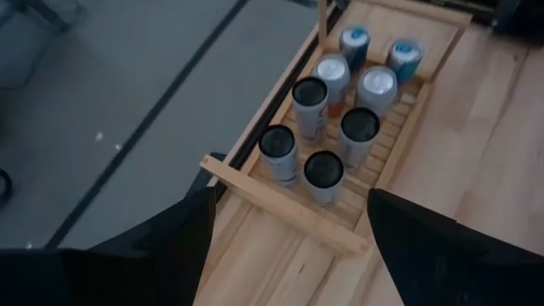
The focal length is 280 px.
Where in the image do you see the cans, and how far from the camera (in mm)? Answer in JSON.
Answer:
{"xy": [325, 171], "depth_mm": 375}

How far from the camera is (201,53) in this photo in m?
1.778

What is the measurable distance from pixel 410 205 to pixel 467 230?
2.0cm

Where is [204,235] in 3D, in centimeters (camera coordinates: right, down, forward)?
(-2.3, 2.6, 9.0)

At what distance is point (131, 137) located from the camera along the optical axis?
1.609 meters

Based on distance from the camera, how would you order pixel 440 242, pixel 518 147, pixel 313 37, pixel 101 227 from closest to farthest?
pixel 440 242
pixel 518 147
pixel 313 37
pixel 101 227

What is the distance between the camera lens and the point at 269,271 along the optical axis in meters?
0.487

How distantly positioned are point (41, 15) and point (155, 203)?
1843mm

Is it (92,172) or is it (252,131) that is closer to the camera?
(252,131)

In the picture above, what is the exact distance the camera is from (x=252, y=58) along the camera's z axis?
1.685 metres

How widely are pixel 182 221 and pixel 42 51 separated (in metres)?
2.684

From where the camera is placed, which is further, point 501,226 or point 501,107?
point 501,107

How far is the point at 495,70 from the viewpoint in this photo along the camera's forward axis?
0.553 m

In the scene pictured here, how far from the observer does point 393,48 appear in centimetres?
45.2

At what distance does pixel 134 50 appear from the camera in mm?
1881

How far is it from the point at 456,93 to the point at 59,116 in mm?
2119

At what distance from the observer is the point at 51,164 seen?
161.7cm

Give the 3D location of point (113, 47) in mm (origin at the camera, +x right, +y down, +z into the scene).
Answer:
(-1129, -764, 1919)
